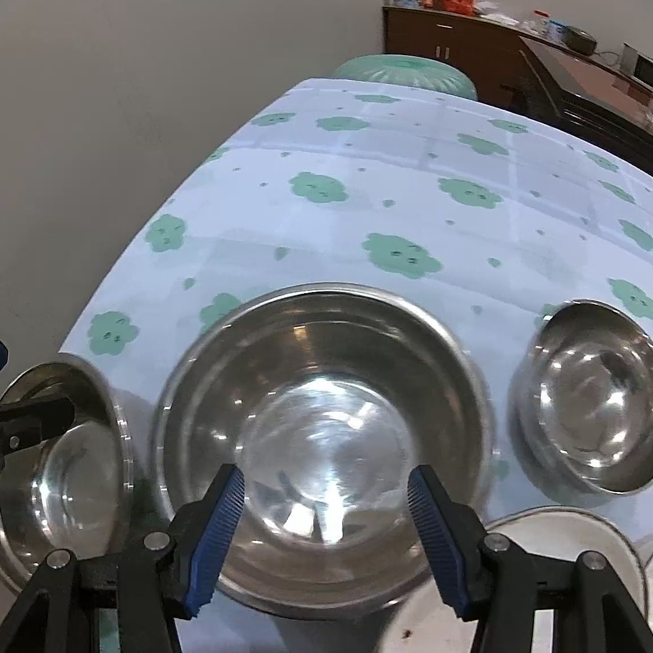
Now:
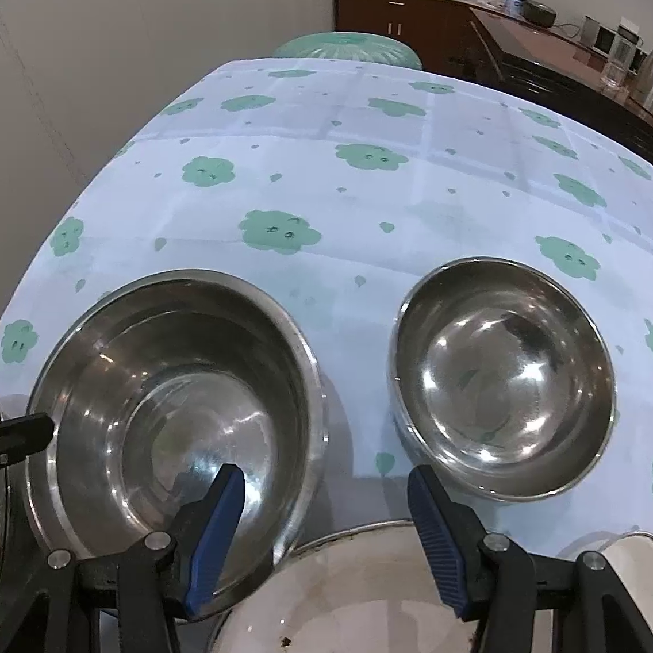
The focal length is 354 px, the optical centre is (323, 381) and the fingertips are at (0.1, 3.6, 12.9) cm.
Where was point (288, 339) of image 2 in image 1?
[456, 355]
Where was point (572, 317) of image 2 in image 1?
[650, 356]
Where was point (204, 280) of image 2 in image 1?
[369, 295]
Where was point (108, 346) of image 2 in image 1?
[252, 347]
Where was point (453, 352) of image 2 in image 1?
[563, 377]
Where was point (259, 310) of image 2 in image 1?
[426, 327]
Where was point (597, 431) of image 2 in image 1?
out of view
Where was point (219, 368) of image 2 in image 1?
[360, 378]
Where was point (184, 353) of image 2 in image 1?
[327, 361]
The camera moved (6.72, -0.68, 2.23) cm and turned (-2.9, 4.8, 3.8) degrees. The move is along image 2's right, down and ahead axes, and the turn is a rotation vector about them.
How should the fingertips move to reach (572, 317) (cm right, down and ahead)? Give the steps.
Match in image 1: (650, 356)
Lens distortion: too large to triangulate
Depth ≈ 15.8 cm
Right of the camera ≈ 13.8 cm
Down from the camera ≈ -3.5 cm
From the fingertips = (right, down, depth) - fingertips = (13.8, -3.5, 15.8) - (0.1, 3.6, 12.9) = (13.7, -7.1, 2.9) cm
Between the fingers? no
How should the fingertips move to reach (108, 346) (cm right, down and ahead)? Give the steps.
Match in image 1: (252, 347)
Lens distortion: too large to triangulate
Depth ≈ 18.5 cm
Right of the camera ≈ -13.0 cm
Down from the camera ≈ -2.1 cm
From the fingertips = (right, down, depth) - fingertips = (-13.0, -2.1, 18.5) - (0.1, 3.6, 12.9) = (-13.1, -5.7, 5.6) cm
Between the fingers? no
